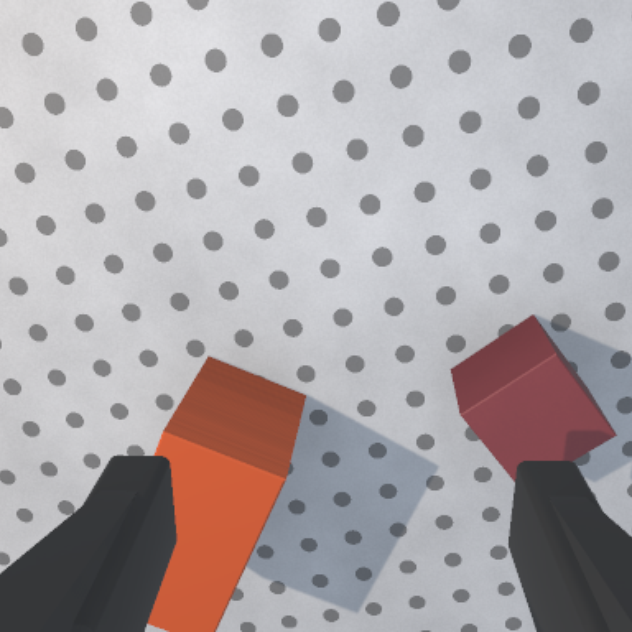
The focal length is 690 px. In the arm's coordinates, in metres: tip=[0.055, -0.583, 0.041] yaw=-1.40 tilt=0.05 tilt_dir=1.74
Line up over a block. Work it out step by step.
Block: at (529, 400)
Where the gripper would land: (365, 275)
Offset right in the image ≈ 0.046 m
Offset up in the image ≈ -0.025 m
Image right, in the arm's axes = (cos(yaw), sin(yaw)) = (cos(-1.40), sin(-1.40)) = (0.170, -0.985)
Image up, in the arm's axes = (-sin(yaw), cos(yaw)) = (0.985, 0.170)
Move = offset right × image right + offset up × image up = 0.046 × (0.170, -0.985) + (-0.025) × (0.985, 0.170) = (-0.017, -0.050) m
Target = tip + move = (0.055, -0.583) + (-0.017, -0.050) = (0.038, -0.633) m
Distance to move = √((-0.017)² + (-0.050)²) = 0.053 m
Lined up before moving (within 0.02 m)? 0.053 ≥ 0.02, so no
